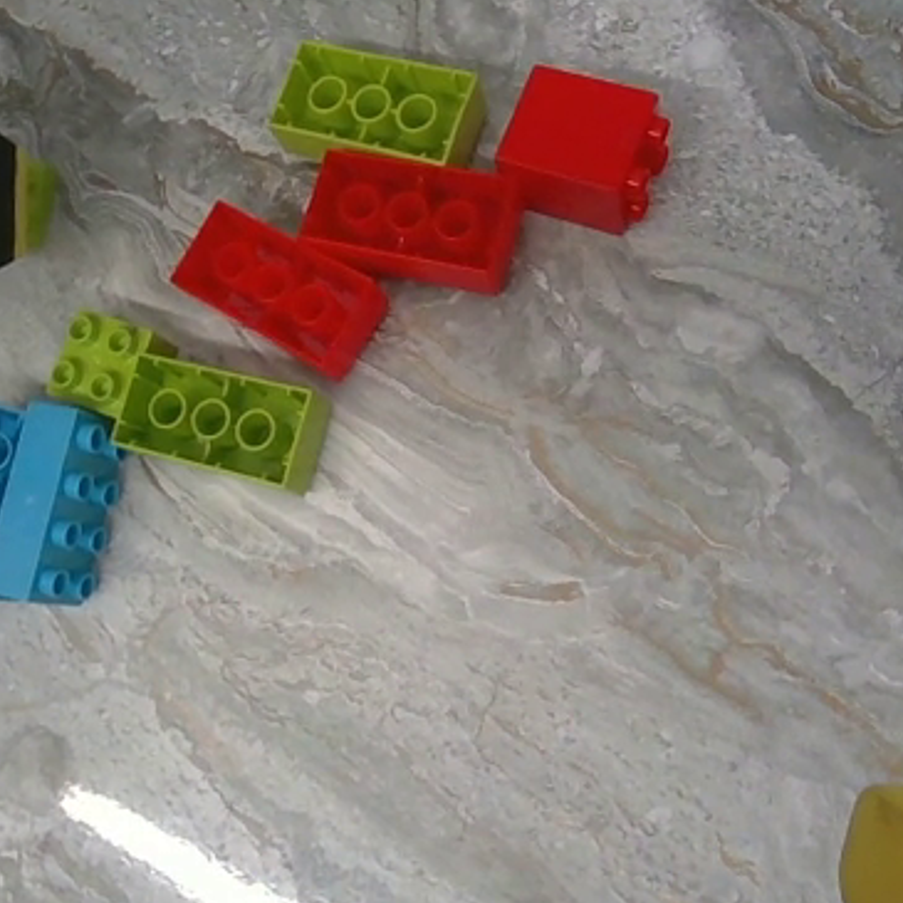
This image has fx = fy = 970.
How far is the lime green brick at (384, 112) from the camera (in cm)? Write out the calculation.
Real size: about 6.6 cm
Opposite edges: (283, 93), (478, 131)
Apparent size = sqrt((478 - 283)^2 + (131 - 93)^2) = 199 px
Distance from the camera = focal length * real size / apparent size = 970 * 6.6 / 199 = 32.2 cm
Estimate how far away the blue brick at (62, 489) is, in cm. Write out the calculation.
Real size: about 6.1 cm
Opposite edges: (34, 599), (82, 412)
Apparent size = sqrt((82 - 34)^2 + (599 - 412)^2) = 193 px
Distance from the camera = focal length * real size / apparent size = 970 * 6.1 / 193 = 30.7 cm
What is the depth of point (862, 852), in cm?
9.2
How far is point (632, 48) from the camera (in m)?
0.310
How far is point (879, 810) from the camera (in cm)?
8.8
